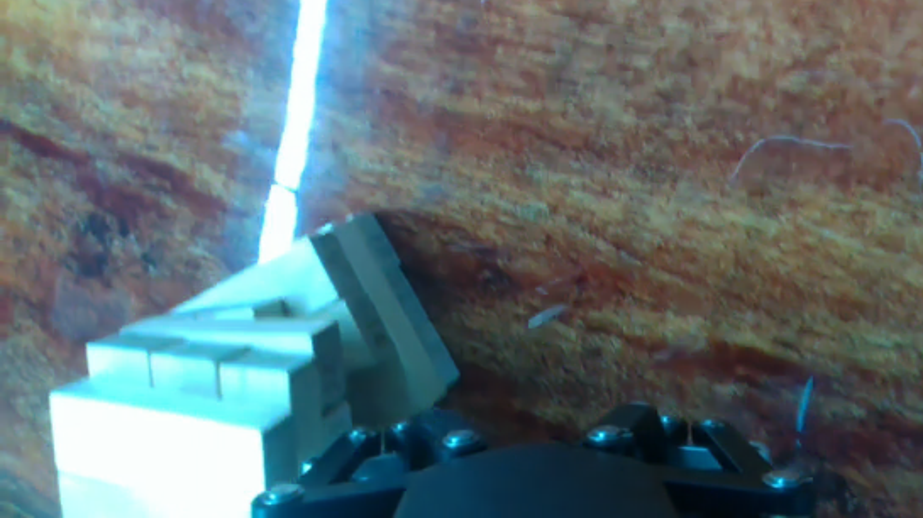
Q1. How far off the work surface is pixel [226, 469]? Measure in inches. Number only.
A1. 4.1

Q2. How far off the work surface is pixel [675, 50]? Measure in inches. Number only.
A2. 0.0

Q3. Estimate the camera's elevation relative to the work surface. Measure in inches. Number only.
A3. 10.2

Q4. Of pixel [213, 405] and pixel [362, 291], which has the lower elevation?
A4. pixel [362, 291]

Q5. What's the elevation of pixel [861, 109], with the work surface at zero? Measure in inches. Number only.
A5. 0.0

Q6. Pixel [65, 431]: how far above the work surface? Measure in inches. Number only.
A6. 4.1

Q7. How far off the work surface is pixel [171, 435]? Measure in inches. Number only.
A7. 4.1

